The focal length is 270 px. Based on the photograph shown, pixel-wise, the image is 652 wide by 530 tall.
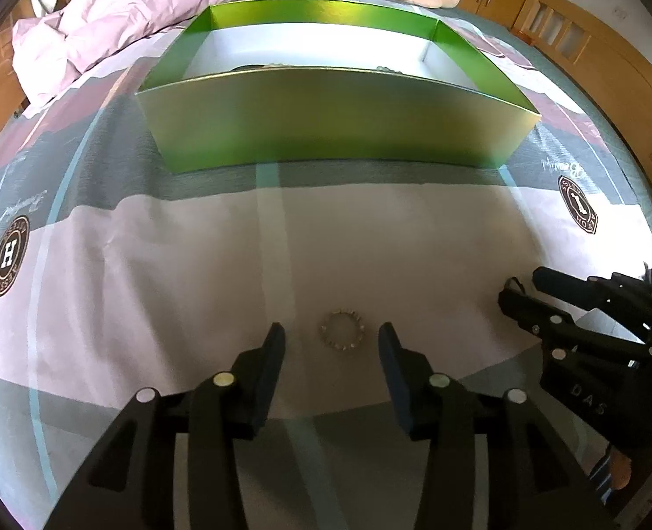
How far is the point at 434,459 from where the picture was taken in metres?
0.047

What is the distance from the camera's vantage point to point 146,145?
0.166 metres

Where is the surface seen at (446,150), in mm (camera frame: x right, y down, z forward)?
(90, -86, 175)

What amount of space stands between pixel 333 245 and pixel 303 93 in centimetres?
8.7

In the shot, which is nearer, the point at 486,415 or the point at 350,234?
the point at 486,415

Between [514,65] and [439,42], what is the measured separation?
416 mm

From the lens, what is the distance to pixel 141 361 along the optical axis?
0.112 meters

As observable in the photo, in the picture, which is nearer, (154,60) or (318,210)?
(318,210)

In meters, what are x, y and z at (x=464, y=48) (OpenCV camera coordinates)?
(0.147, -0.230, 0.188)

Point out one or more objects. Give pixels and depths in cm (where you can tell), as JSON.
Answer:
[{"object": "pale patterned bedsheet", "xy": [164, 262], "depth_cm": 13.4}, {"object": "beaded ring", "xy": [342, 331]}, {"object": "green box", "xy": [330, 113], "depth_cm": 13.8}]

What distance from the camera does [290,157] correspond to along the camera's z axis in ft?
0.555

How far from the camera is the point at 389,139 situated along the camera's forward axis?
162 mm

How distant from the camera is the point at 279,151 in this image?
0.529ft

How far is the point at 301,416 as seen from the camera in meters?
0.115

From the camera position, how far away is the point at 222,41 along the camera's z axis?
21.0cm

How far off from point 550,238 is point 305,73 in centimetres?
23.4

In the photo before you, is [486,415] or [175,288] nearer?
[486,415]

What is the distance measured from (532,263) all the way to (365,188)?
0.143 metres
